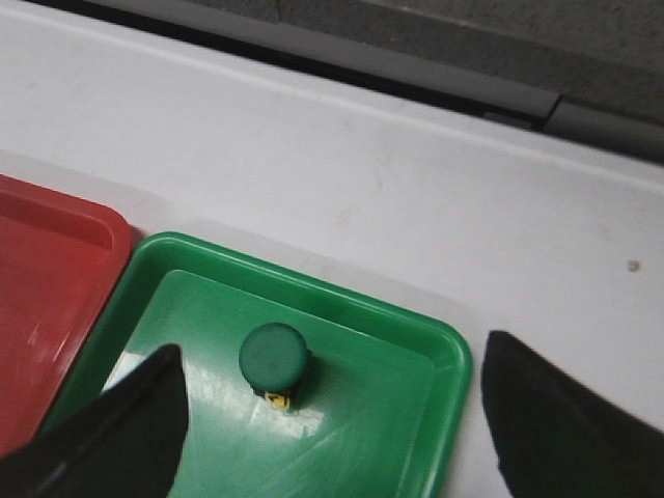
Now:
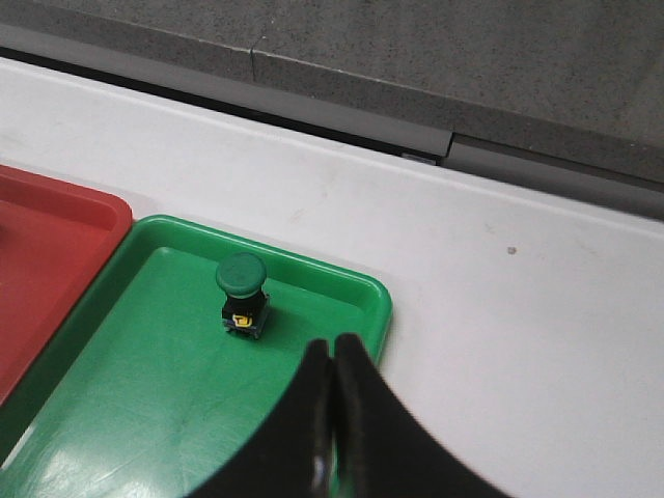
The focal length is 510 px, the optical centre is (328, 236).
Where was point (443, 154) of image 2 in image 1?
[543, 115]
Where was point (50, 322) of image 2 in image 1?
[36, 406]
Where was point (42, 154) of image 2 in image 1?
[16, 130]
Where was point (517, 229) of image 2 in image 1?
[644, 232]
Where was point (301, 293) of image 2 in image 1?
[352, 335]
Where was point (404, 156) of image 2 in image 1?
[486, 116]
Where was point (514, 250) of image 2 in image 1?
[637, 266]
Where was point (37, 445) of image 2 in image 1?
out of view
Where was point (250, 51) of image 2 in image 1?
out of view
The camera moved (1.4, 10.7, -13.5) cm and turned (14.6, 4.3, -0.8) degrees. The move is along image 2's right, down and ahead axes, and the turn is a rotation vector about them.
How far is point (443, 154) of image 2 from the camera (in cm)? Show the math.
Match in image 1: (543, 115)
Lens distortion: small
With the camera's turn undone = (543, 115) rotated by (-14.6, -4.3, 0.8) degrees = (495, 251)
Shift in y = 251 − 154 = 97 px
Pixels from centre = 251 − 236 = 15 px
Depth = (focal length × move down − pixels from centre × move ahead) / shift = (510 × 10.7 − 15 × (-13.5)) / 97 = (5457 − (-202.5)) / 97 = 5659.5 / 97 = 58.3 cm
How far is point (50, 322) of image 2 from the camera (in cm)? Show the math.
Match in image 1: (36, 406)
Lens distortion: small
With the camera's turn undone = (36, 406) rotated by (-14.6, -4.3, 0.8) degrees = (-66, 577)
Shift in y = 577 − 322 = 255 px
Pixels from centre = 577 − 236 = 341 px
Depth = (focal length × move down − pixels from centre × move ahead) / shift = (510 × 10.7 − 341 × (-13.5)) / 255 = (5457 − (-4603.5)) / 255 = 10060.5 / 255 = 39.5 cm
